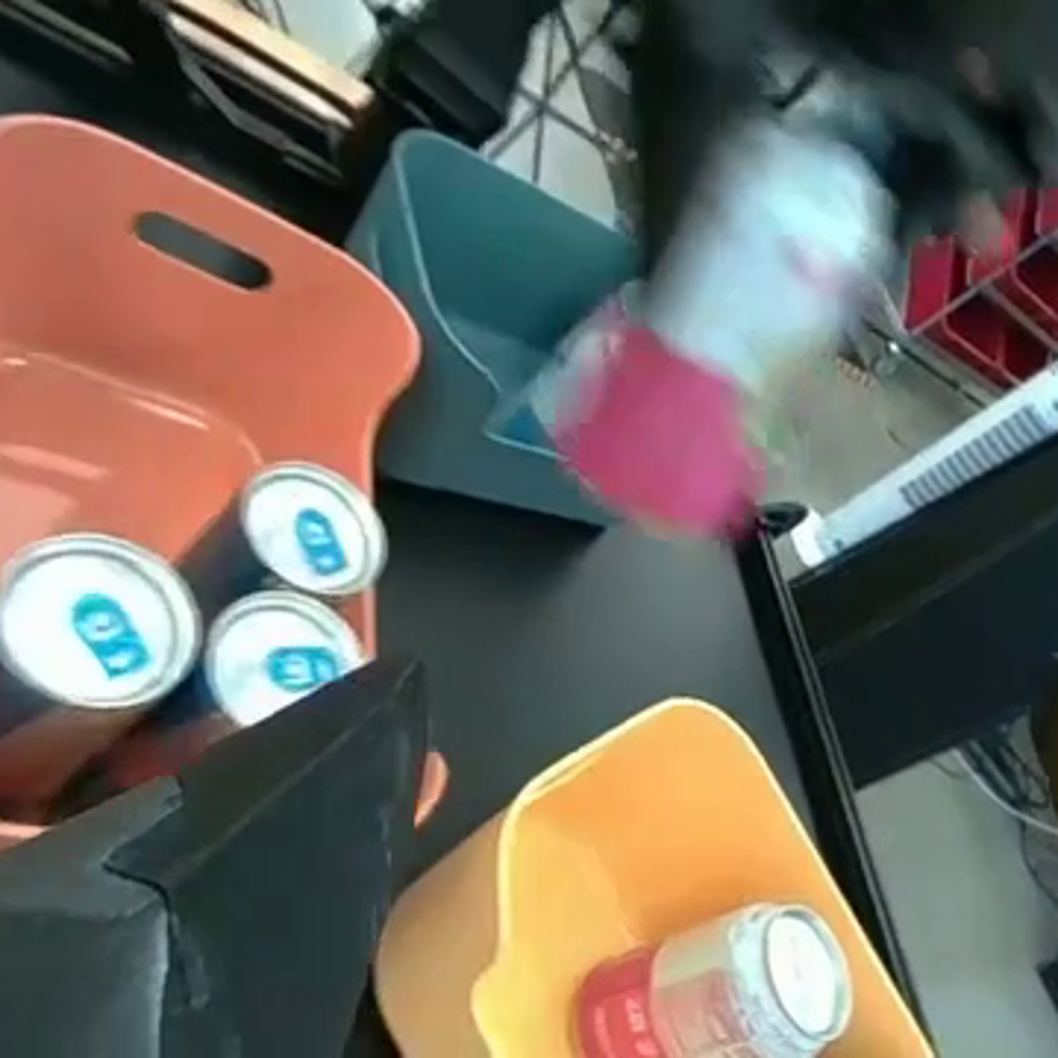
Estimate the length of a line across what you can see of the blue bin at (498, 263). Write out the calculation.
Real span ≈ 20.4 cm
Opposite edges: (469, 494), (500, 169)
Span in the image = √((500 - 469)² + (494 - 169)²) = 326 px
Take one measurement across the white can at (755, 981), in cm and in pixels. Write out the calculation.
Real span ≈ 12.5 cm
Opposite edges: (583, 981), (850, 981)
Span in the image = 850 - 583 = 267 px
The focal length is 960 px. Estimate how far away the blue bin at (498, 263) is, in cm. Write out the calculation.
Depth = focal length × real span / span in the image = 960 × 20.4 / 326 = 60.1 cm
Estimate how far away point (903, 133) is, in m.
0.27
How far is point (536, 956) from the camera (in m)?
0.45
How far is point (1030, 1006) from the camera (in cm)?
230.7
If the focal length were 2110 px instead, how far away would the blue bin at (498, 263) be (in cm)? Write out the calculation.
Depth = focal length × real span / span in the image = 2110 × 20.4 / 326 = 132.0 cm
